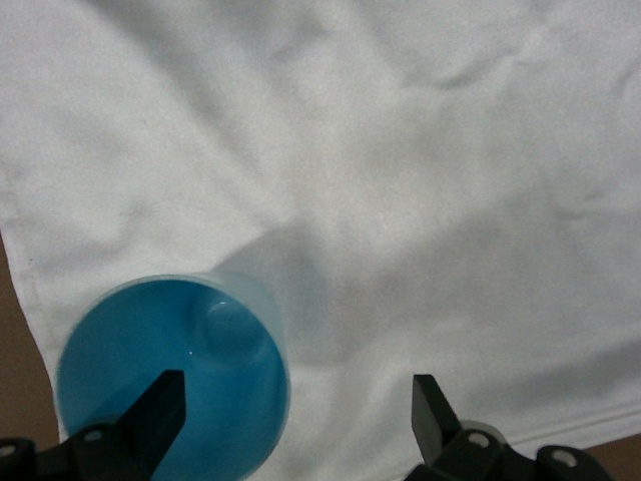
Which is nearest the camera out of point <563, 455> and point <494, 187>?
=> Point <563, 455> is nearer.
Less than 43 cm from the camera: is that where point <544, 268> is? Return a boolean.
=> True
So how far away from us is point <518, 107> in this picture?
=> Point <518, 107> sits about 20.3 cm away.
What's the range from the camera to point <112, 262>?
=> Roughly 20.3 cm.
